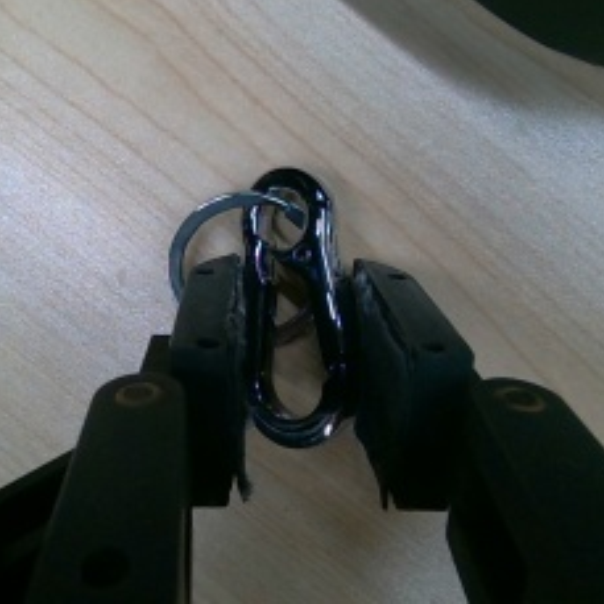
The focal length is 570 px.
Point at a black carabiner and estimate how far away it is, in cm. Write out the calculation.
Location: (309, 259)
Edge pixels: (293, 169), (299, 446)
Size in the image = √((299 − 293)² + (446 − 169)²) = 277 px
Real size ≈ 4.6 cm
Distance = focal length × real size ÷ size in the image = 570 × 4.6 ÷ 277 = 9.5 cm
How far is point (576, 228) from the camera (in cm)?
10.4
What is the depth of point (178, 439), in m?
0.063
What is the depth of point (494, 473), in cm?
6.2
